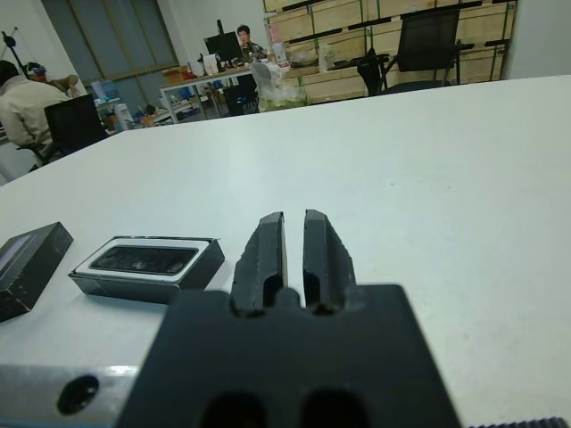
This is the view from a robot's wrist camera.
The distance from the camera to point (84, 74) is 10.3 feet.
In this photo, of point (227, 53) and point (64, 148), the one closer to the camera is point (64, 148).
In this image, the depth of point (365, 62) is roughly 6.0 feet.
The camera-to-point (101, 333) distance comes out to 0.6 feet.
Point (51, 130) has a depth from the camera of 5.2 feet.
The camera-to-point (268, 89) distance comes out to 7.2 feet.
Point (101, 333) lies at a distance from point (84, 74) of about 14.1 feet.
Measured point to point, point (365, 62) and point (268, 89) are 2.6 feet apart.
